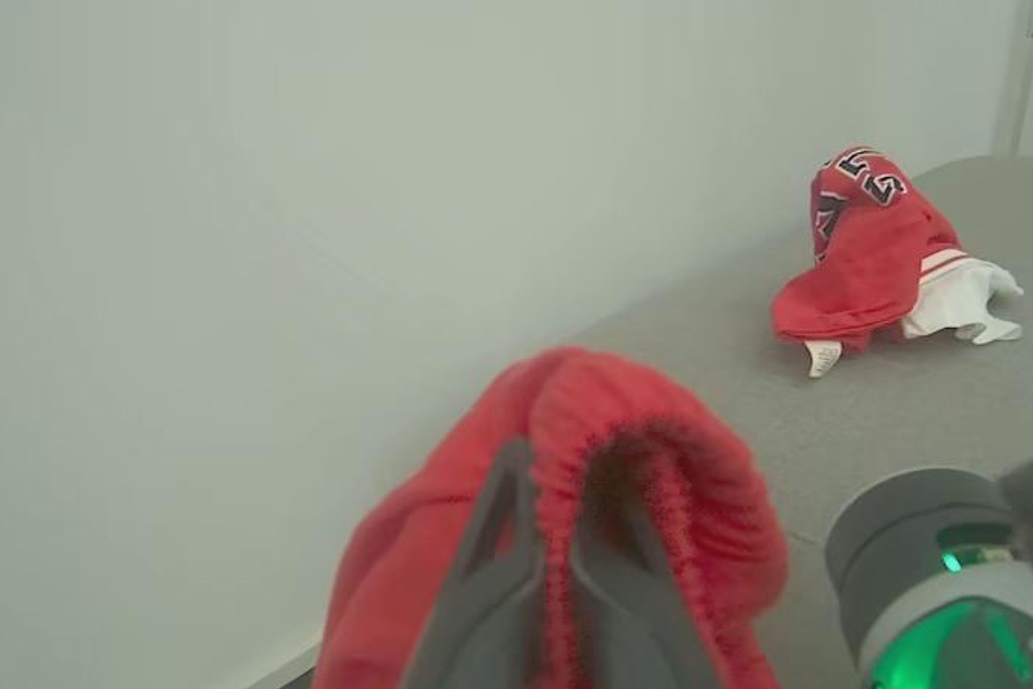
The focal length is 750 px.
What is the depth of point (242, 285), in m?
0.593
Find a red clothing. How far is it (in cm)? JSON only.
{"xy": [880, 226], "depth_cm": 52.7}
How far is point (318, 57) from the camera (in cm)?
56.8
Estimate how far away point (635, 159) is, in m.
0.861
